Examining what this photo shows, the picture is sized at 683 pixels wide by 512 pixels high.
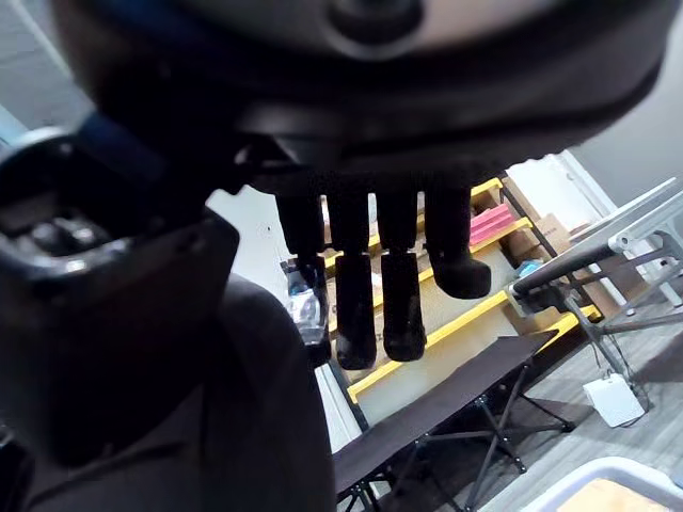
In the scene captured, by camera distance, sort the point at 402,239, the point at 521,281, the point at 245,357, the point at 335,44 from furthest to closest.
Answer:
1. the point at 521,281
2. the point at 402,239
3. the point at 245,357
4. the point at 335,44

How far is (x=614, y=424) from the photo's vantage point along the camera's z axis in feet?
4.259

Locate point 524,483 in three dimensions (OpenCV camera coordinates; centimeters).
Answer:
(73.7, 93.6, 133.7)

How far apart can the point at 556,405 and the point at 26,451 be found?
2.285 metres

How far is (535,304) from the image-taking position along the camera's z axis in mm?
1553

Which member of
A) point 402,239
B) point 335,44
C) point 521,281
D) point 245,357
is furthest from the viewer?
point 521,281

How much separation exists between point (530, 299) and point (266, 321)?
67.95 inches

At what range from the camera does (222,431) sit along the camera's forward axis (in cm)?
6.4

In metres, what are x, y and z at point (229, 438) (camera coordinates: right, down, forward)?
(-0.024, 0.037, 0.066)

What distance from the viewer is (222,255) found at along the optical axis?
0.062 metres

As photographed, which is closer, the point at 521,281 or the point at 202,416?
the point at 202,416

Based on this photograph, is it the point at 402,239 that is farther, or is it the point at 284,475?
the point at 402,239

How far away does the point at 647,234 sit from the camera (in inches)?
40.26

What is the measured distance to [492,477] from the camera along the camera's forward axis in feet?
4.899

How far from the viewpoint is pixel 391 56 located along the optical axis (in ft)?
0.143

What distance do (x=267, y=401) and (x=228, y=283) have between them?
26mm

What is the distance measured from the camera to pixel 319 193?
0.258 ft

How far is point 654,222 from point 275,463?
1.405 metres

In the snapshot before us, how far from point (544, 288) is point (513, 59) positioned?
1.648m

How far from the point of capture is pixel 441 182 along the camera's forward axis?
3.06 inches

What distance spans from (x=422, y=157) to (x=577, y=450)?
1804mm

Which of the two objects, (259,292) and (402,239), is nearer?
(259,292)

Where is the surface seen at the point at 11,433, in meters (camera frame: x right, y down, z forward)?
(-0.071, 0.037, 0.065)
